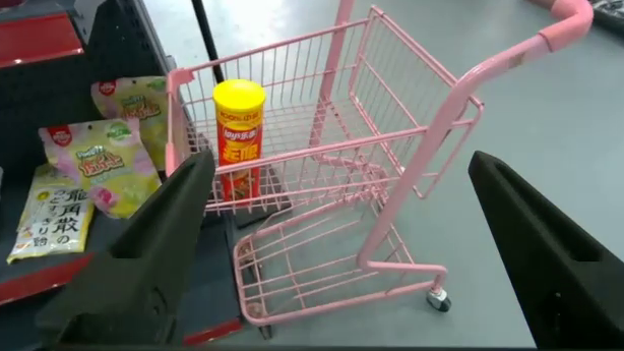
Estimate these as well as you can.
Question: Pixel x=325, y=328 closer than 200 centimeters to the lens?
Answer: yes

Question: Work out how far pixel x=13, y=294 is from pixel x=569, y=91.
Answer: 2439 millimeters

